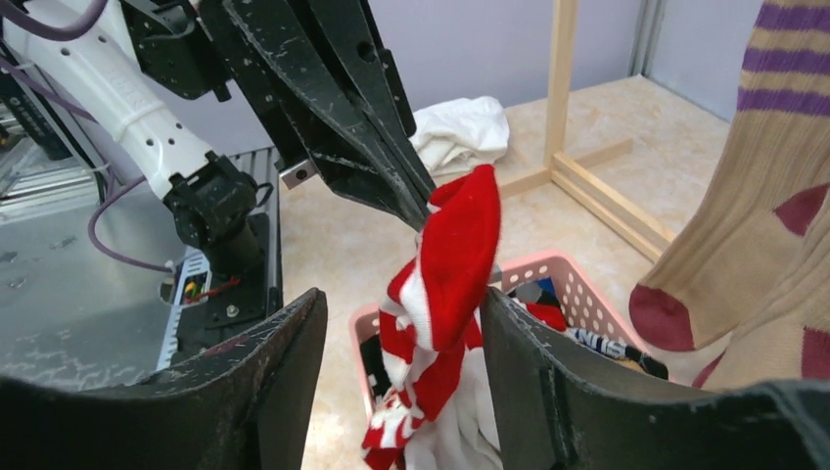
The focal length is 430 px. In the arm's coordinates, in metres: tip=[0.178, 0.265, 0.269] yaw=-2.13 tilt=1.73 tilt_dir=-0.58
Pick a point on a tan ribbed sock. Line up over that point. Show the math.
Tan ribbed sock: pixel (779, 343)
Where the gripper would land: (404, 300)
Offset right in the image ≈ 0.187 m
Offset up in the image ≈ 0.030 m, ignoring height (the point only appears below the landing spot because of the viewpoint)
Image right, in the arm's axes = (cos(yaw), sin(yaw)) = (cos(-2.13), sin(-2.13)) = (-0.531, -0.848)
Image up, in the arm's axes = (-sin(yaw), cos(yaw)) = (0.848, -0.531)
Move = offset right · image right + offset up · image up = 0.187 · (-0.531, -0.848) + 0.030 · (0.848, -0.531) = (-0.074, -0.175) m
New position = tip + move = (0.178, 0.265) + (-0.074, -0.175) = (0.104, 0.090) m
Length of the move = √((-0.074)² + (-0.175)²) = 0.190 m
Lined up to begin with (within 0.02 m)? 0.190 ≥ 0.02, so no
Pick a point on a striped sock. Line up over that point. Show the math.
Striped sock: pixel (707, 283)
Where the gripper would land: (404, 300)
Offset right in the image ≈ 0.210 m
Offset up in the image ≈ 0.115 m
Image right, in the arm's axes = (cos(yaw), sin(yaw)) = (cos(-2.13), sin(-2.13)) = (-0.531, -0.848)
Image up, in the arm's axes = (-sin(yaw), cos(yaw)) = (0.848, -0.531)
Move = offset right · image right + offset up · image up = 0.210 · (-0.531, -0.848) + 0.115 · (0.848, -0.531) = (-0.014, -0.239) m
New position = tip + move = (0.178, 0.265) + (-0.014, -0.239) = (0.164, 0.026) m
Length of the move = √((-0.014)² + (-0.239)²) = 0.239 m
Lined up to begin with (within 0.02 m)? 0.239 ≥ 0.02, so no
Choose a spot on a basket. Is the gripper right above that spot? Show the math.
Basket: pixel (589, 312)
Where the gripper would land: (404, 300)
Offset right in the image ≈ 0.138 m
Offset up in the image ≈ 0.136 m, ignoring height (the point only appears below the landing spot because of the viewpoint)
Image right, in the arm's axes = (cos(yaw), sin(yaw)) = (cos(-2.13), sin(-2.13)) = (-0.531, -0.848)
Image up, in the arm's axes = (-sin(yaw), cos(yaw)) = (0.848, -0.531)
Move = offset right · image right + offset up · image up = 0.138 · (-0.531, -0.848) + 0.136 · (0.848, -0.531) = (0.042, -0.189) m
New position = tip + move = (0.178, 0.265) + (0.042, -0.189) = (0.220, 0.076) m
Length of the move = √(0.042² + (-0.189)²) = 0.194 m
Lined up (within 0.02 m)? 0.194 ≥ 0.02, so no
